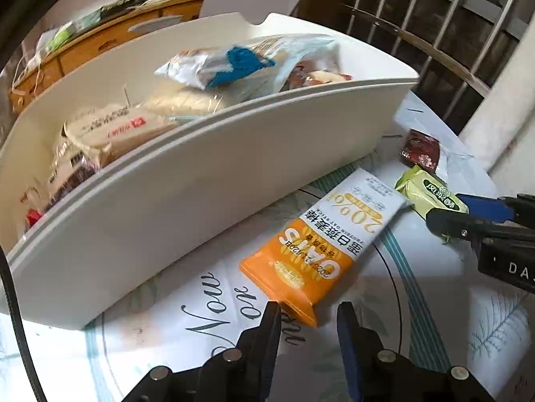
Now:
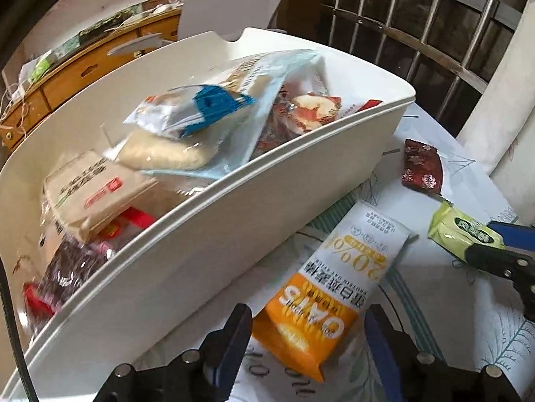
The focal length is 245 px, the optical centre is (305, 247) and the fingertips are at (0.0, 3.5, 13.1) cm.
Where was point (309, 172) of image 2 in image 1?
[315, 127]
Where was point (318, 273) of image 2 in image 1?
[318, 221]
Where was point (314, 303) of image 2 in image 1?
[312, 246]
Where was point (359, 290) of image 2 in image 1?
[356, 239]
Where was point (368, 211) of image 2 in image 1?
[368, 176]
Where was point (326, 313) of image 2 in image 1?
[323, 256]
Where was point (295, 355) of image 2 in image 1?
[290, 293]
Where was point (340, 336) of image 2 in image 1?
[336, 279]
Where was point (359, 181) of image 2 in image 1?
[361, 154]
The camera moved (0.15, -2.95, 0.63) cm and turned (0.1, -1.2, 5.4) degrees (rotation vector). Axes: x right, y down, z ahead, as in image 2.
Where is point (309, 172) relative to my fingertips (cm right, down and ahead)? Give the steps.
In image 1: (315, 127)
Lens distortion: too large to triangulate
Estimated depth ≈ 11.3 cm
Right of the camera = (x − centre x) × depth / focal length = (309 − 305) × 11.3 / 245 = 0.2 cm
Down from the camera = (y − centre y) × depth / focal length = (172 − 247) × 11.3 / 245 = -3.5 cm
From the fingertips = (right, down, depth) − fingertips = (0.2, -3.5, 11.3) − (0.0, 3.5, 13.1) = (0.2, -7.0, -1.8) cm
Between the fingers? no
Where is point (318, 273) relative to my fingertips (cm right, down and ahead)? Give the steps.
In image 1: (318, 221)
Lens distortion: small
With the camera's turn undone = (318, 221) rotated by (-0.1, 1.2, -5.4) degrees = (321, 220)
Shift in y = 220 − 273 = -53 px
Pixels from centre = 220 − 247 = -27 px
Depth = (focal length × move down − pixels from centre × move ahead) / shift = (245 × (-2.95) − (-27) × 0.63) / (-53) = (-722.75 − (-17.01)) / (-53) = -705.74 / (-53) = 13.3 cm
Right of the camera = (x − centre x) × depth / focal length = (318 − 305) × 13.3 / 245 = 0.7 cm
Down from the camera = (y − centre y) × depth / focal length = (273 − 247) × 13.3 / 245 = 1.4 cm
From the fingertips = (right, down, depth) − fingertips = (0.7, 1.4, 13.3) − (0.0, 3.5, 13.1) = (0.7, -2.1, 0.2) cm
Between the fingers? no
